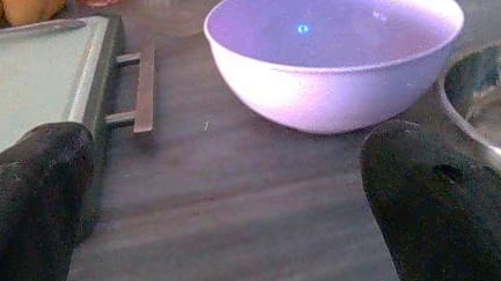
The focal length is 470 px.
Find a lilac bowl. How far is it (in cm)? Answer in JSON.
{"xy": [332, 46], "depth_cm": 30.6}
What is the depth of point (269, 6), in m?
0.314
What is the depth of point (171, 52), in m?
0.395
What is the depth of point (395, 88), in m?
0.218
